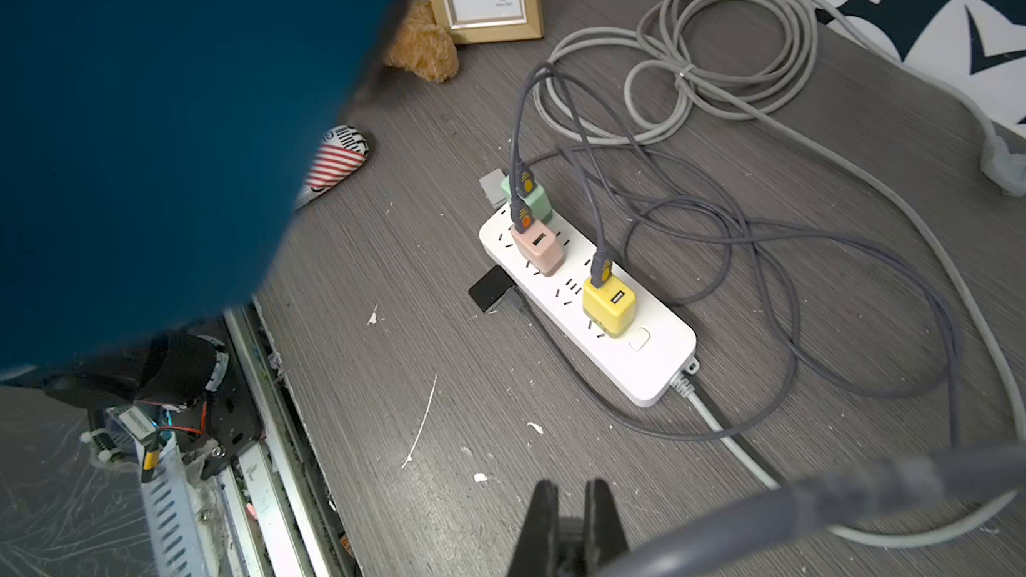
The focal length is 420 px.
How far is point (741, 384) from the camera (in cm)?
35.6
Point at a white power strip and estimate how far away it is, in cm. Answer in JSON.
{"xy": [641, 359], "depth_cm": 34.6}
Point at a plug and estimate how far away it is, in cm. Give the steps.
Location: (537, 242)
Edges: (524, 229), (559, 265)
Span in pixels = √((559 - 524)² + (265 - 229)²) = 50 px
True span ≈ 4.3 cm
Distance = focal length · true span / span in pixels = 420 · 4.3 / 50 = 36.1 cm
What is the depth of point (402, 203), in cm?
49.5
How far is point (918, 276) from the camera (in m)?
0.362
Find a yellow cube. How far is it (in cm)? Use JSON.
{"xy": [607, 301], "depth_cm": 32.3}
